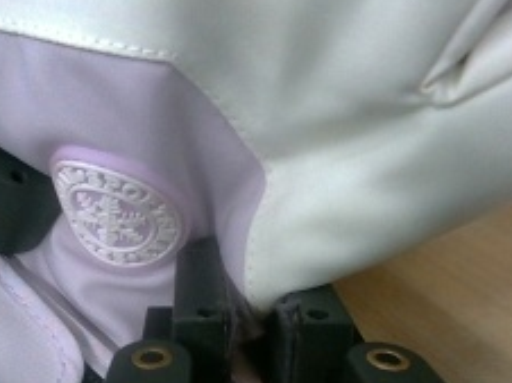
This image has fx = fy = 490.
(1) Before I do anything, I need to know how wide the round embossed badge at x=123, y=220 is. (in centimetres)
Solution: 2.1
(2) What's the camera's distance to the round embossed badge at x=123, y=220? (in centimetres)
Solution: 8.3
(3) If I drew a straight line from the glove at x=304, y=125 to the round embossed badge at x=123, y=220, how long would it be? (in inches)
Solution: 1.3
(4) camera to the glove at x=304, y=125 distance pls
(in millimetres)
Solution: 74
